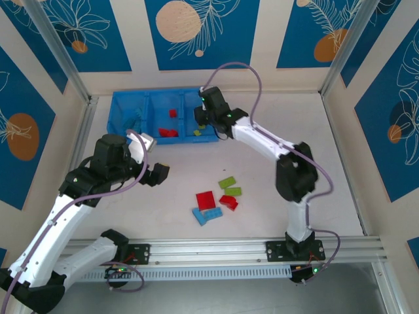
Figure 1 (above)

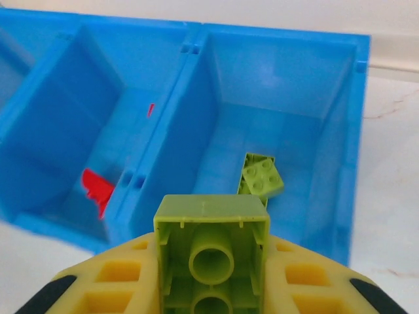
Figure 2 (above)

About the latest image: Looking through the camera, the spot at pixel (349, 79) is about 21.0 centimeters away.
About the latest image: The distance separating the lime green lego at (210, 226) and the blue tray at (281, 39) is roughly 21.0 centimeters.
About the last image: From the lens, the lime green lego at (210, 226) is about 7.4 centimeters away.
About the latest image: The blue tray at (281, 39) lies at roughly 22.9 centimeters from the camera.
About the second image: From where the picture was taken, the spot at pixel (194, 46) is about 24.2 centimeters away.
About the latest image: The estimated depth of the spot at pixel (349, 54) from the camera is 22.1 centimeters.
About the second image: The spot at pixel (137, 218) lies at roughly 19.0 centimeters from the camera.
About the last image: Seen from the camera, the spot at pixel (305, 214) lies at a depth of 26.5 centimeters.
